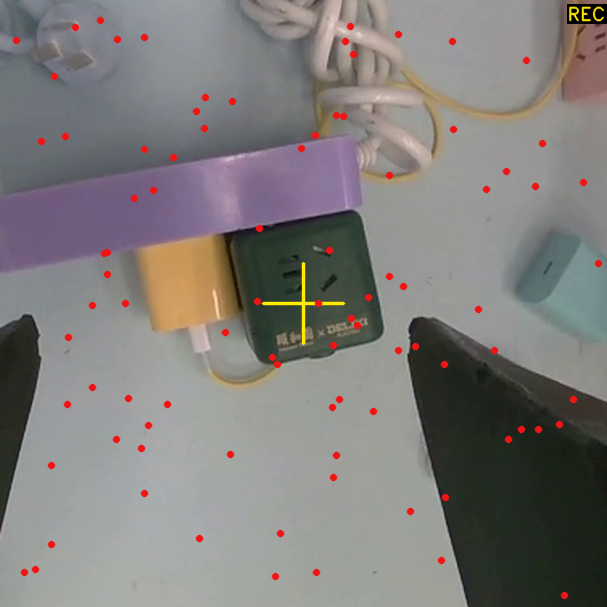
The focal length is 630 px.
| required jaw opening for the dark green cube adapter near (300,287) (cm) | 5.8 |
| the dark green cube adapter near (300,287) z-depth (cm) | 26.4 |
